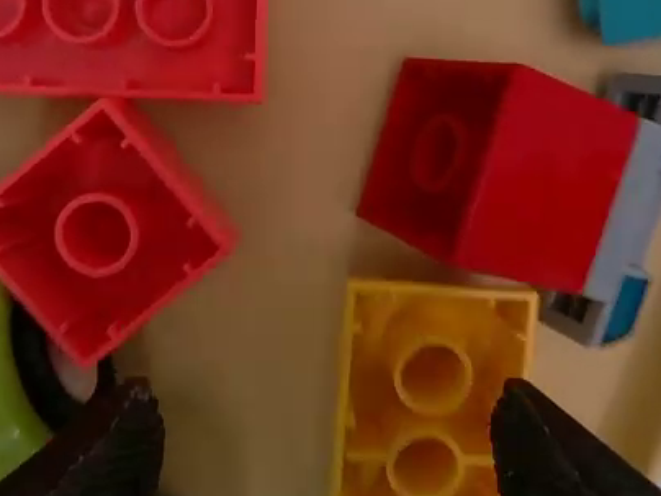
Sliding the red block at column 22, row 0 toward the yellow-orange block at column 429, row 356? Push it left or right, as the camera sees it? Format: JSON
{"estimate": "right"}
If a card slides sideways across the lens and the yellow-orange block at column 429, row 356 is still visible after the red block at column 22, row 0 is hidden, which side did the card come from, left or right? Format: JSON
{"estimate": "left"}
